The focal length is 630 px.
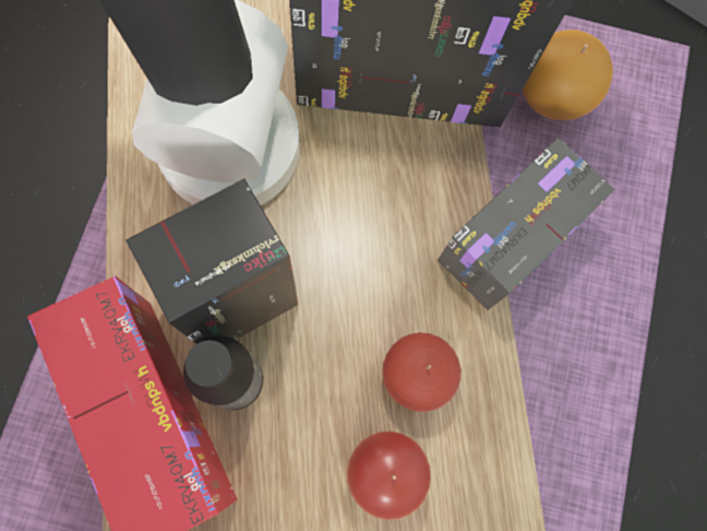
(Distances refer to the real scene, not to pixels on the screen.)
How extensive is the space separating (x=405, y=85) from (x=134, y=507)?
0.397 m

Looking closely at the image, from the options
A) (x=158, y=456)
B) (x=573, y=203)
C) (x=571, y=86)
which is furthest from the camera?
(x=571, y=86)

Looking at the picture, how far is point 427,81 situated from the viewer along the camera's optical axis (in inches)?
21.64

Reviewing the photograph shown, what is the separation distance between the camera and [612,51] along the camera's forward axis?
645mm

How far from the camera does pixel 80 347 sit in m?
0.443

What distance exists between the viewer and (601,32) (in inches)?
25.61

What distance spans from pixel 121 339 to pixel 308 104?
0.947 ft

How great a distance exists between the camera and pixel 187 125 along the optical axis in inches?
17.30

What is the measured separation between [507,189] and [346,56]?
17.3cm

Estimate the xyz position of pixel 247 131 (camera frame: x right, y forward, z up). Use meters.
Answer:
(-0.078, 0.462, 0.098)

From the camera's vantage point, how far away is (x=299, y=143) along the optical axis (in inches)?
23.66

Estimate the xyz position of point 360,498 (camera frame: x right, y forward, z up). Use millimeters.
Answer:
(5, 477, -175)

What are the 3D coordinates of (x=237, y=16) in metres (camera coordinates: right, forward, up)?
(-0.077, 0.417, 0.164)

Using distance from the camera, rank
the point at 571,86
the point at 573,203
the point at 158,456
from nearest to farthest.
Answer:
1. the point at 158,456
2. the point at 573,203
3. the point at 571,86

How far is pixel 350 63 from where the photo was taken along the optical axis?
53.5 centimetres

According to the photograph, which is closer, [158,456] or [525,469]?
[158,456]

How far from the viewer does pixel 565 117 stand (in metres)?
0.587

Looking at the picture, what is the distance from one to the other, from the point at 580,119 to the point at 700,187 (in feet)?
3.204

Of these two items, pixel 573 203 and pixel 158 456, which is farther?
pixel 573 203

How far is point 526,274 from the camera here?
0.503 meters

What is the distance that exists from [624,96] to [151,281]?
0.492 meters

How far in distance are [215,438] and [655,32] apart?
148.1 cm
